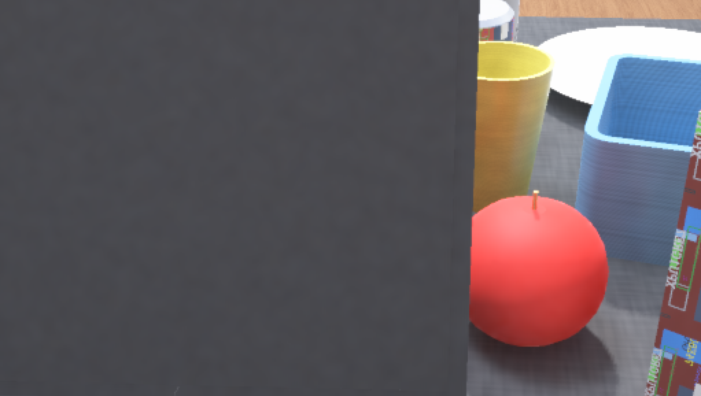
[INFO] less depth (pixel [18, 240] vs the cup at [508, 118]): pixel [18, 240]
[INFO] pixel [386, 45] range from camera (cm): 38
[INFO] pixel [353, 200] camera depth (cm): 40
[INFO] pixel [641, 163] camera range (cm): 53
